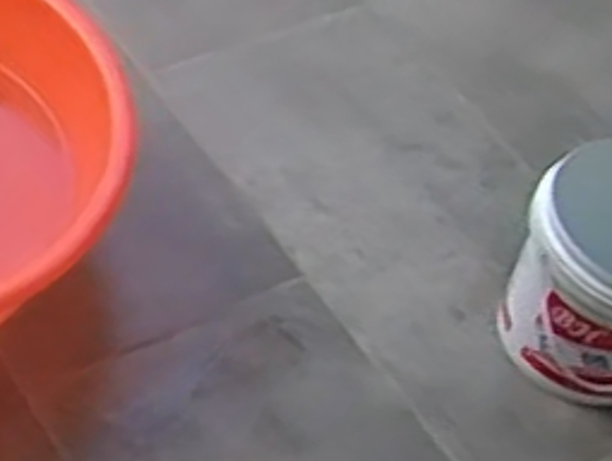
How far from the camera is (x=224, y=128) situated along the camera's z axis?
4.932ft

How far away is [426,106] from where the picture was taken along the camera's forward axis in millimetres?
1513

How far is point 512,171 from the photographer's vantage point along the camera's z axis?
4.795 feet

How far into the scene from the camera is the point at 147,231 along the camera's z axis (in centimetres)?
135.9

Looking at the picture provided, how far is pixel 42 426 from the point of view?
3.945 ft

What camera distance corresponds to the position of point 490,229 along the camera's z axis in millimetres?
1389

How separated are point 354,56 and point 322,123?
11.9 centimetres

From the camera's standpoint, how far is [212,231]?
1.367m

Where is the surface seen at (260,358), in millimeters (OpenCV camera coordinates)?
(-42, 120, 1252)

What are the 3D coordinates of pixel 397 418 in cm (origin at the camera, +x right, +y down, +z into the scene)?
(8.4, 17.2, 123.0)

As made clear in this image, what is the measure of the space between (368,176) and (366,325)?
0.190 meters

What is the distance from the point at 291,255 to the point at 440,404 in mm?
218

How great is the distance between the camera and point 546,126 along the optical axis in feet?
4.960

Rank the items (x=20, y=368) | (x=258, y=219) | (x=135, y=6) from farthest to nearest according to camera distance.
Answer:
(x=135, y=6), (x=258, y=219), (x=20, y=368)

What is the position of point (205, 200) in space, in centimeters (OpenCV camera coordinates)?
(-10.5, -3.1, 139.4)

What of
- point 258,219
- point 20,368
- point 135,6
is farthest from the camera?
point 135,6

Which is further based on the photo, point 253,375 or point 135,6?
point 135,6

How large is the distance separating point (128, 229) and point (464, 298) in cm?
34.2

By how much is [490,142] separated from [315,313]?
1.075ft

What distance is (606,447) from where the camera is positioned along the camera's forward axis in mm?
1249

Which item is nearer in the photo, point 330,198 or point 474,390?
point 474,390

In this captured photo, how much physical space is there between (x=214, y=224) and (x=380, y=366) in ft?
0.783

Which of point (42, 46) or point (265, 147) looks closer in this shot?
point (42, 46)
